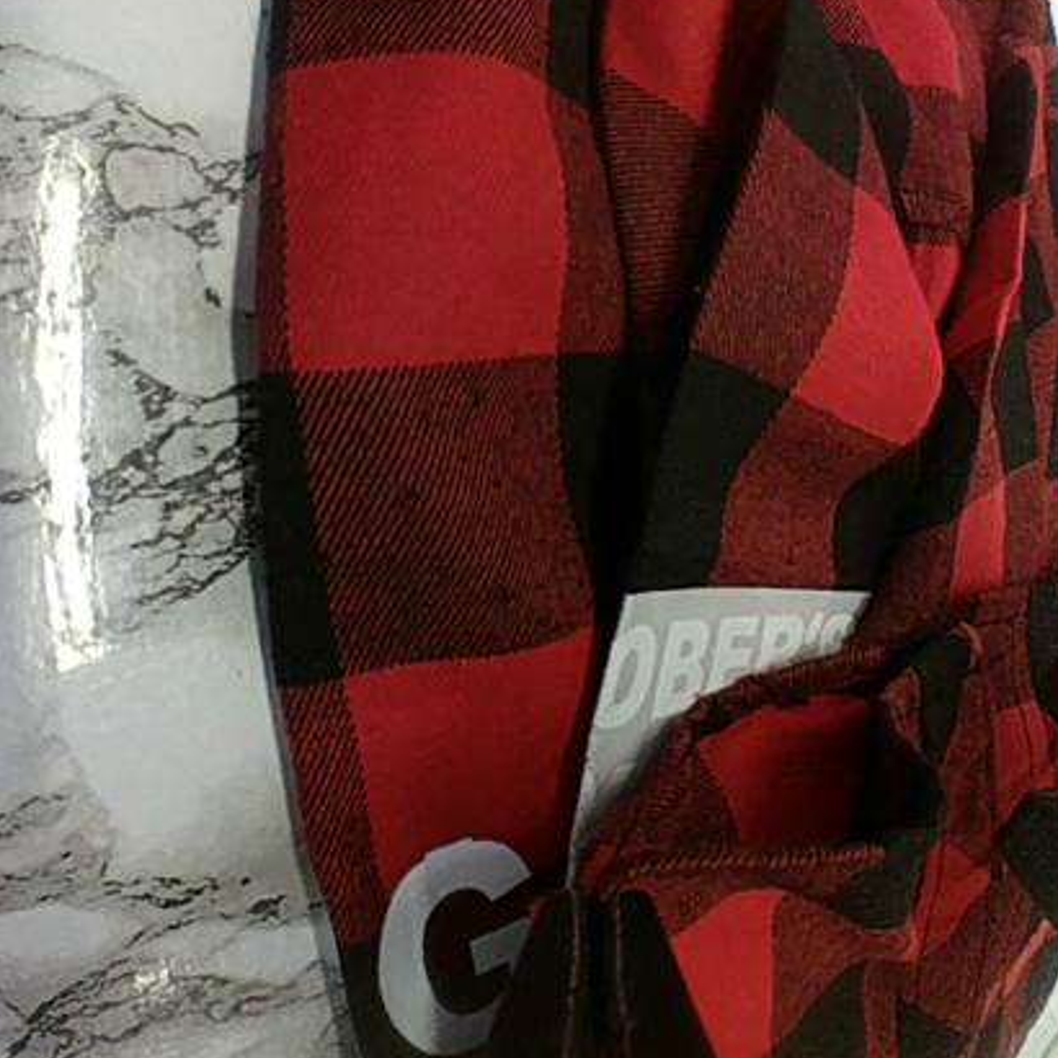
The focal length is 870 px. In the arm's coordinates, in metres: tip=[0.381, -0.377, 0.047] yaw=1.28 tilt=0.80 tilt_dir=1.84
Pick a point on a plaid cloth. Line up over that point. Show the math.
Plaid cloth: at (674, 238)
Spot straight below the gripper: (464, 846)
Gap right in the picture ≈ 0.030 m
Gap up in the picture ≈ 0.085 m
Picture right, in the arm's axes = (cos(yaw), sin(yaw)) = (cos(1.28), sin(1.28)) = (0.287, 0.958)
Picture up, in the arm's axes = (-sin(yaw), cos(yaw)) = (-0.958, 0.287)
Move = gap right × picture right + gap up × picture up = 0.030 × (0.287, 0.958) + 0.085 × (-0.958, 0.287) = (-0.073, 0.053) m
Goal = tip + move = (0.381, -0.377) + (-0.073, 0.053) = (0.308, -0.324) m
Length of the move = √((-0.073)² + 0.053²) = 0.090 m
Lined up to begin with (within 0.02 m)? 0.090 ≥ 0.02, so no
